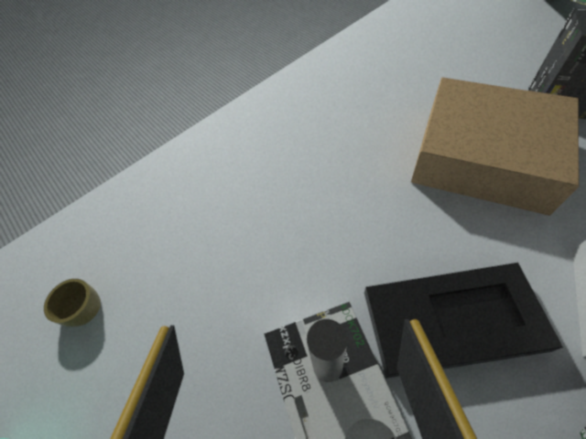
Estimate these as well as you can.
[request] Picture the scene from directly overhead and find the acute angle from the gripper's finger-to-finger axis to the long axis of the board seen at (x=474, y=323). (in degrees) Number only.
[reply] 6
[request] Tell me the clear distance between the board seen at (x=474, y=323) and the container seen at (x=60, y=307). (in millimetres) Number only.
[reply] 187
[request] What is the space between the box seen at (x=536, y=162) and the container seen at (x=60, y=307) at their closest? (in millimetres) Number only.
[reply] 252
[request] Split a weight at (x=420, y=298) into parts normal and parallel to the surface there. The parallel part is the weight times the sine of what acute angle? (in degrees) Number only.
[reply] 0
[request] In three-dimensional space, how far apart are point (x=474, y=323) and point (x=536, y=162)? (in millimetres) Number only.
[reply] 120
